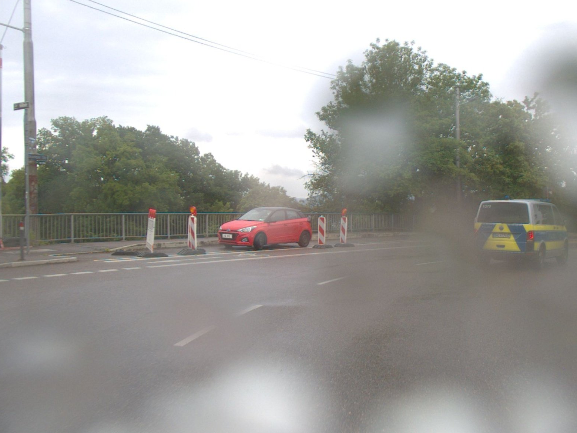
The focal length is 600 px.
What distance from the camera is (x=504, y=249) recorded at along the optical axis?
16.6 metres

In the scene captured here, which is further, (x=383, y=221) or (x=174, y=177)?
(x=174, y=177)

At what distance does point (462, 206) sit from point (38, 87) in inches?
1077

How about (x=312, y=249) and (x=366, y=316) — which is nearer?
(x=366, y=316)

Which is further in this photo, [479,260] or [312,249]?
[312,249]

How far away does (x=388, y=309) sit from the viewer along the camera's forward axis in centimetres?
967

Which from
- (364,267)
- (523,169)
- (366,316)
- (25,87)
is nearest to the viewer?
(366,316)

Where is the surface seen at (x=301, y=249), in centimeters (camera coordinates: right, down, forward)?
(47, 116, 2224)

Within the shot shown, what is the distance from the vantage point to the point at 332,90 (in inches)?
1864

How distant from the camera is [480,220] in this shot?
16961 mm

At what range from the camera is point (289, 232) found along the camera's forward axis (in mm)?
22666

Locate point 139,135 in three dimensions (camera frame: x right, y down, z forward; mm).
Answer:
(-19249, -9918, 78224)

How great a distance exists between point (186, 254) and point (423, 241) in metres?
13.1

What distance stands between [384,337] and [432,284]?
18.6 ft

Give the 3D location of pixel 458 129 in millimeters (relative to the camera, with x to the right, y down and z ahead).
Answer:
(11208, -5469, 38900)

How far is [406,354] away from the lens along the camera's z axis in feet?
22.1

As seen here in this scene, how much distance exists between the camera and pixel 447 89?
1977 inches

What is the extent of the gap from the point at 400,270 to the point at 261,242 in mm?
6972

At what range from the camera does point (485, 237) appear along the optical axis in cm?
1676

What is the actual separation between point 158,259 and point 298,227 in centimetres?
697

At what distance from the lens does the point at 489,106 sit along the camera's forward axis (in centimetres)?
4262

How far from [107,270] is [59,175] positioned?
7054cm

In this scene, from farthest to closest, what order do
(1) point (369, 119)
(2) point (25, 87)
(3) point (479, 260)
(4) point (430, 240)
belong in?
(1) point (369, 119) → (4) point (430, 240) → (2) point (25, 87) → (3) point (479, 260)
